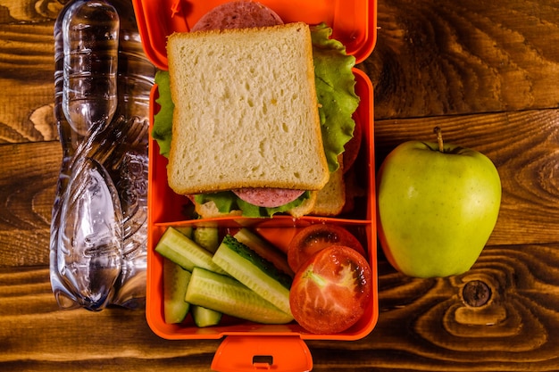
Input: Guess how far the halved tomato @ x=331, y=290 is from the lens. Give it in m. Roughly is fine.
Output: ~0.51 meters
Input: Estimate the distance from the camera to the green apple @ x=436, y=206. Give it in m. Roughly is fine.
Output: ~0.51 meters
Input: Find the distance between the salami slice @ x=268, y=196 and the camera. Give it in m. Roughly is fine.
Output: ~0.52 meters
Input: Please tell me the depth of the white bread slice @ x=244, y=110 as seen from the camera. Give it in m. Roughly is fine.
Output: ~0.51 meters
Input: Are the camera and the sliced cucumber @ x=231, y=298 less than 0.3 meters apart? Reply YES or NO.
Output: NO
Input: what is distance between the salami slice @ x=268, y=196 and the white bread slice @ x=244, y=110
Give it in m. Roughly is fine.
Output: ~0.06 meters
